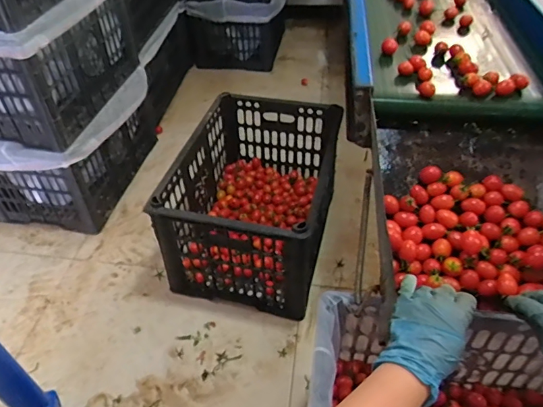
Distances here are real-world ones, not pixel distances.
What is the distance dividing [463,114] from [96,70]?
2.894 ft

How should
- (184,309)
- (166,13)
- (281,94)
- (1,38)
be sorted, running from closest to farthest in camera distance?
(1,38)
(184,309)
(166,13)
(281,94)

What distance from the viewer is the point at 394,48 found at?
78.6 centimetres

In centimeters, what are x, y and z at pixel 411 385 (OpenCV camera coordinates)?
(13.6, 17.8, 43.4)

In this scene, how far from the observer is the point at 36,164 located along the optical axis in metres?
1.039

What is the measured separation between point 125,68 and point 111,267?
0.570 m

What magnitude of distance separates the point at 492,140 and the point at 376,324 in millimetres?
348

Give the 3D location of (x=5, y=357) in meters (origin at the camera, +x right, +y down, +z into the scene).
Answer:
(-0.390, 0.226, 0.630)

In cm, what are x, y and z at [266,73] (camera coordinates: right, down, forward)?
(-2.1, -54.3, 184.3)

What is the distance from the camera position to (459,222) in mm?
638

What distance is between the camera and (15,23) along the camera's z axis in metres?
0.817

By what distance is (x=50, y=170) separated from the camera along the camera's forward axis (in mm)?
1075

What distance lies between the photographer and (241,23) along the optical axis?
1742 millimetres

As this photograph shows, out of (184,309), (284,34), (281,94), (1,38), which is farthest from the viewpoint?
(284,34)

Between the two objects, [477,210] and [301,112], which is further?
[301,112]

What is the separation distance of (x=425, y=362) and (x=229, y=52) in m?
1.623

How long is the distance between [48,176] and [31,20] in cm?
38.2

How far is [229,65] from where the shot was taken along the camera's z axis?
6.139ft

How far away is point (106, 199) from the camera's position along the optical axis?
1249 millimetres

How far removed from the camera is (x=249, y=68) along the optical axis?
185.3 cm

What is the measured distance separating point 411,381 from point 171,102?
1475mm

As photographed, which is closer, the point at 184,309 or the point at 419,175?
the point at 419,175
